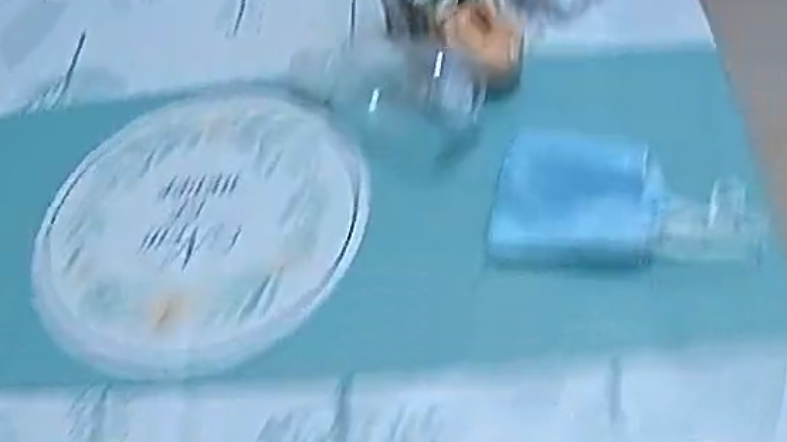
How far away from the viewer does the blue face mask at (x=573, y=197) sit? approximately 43.3 centimetres
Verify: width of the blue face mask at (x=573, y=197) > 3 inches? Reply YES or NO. NO
